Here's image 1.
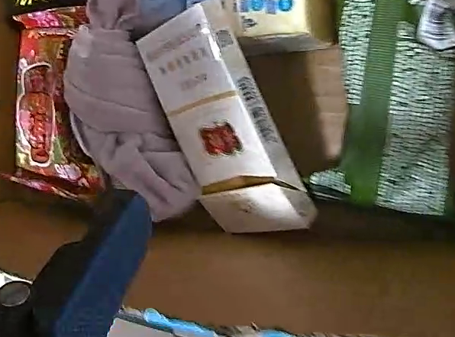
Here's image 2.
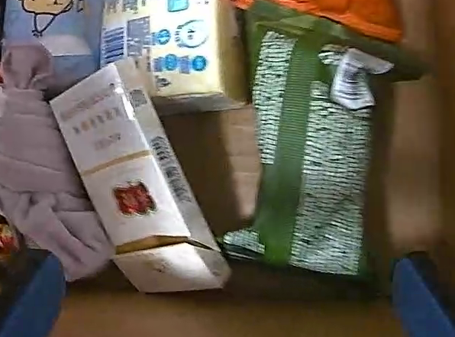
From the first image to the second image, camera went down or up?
Up

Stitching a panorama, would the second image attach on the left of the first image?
No

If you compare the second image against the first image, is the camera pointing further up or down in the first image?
Down

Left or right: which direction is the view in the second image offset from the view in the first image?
Right

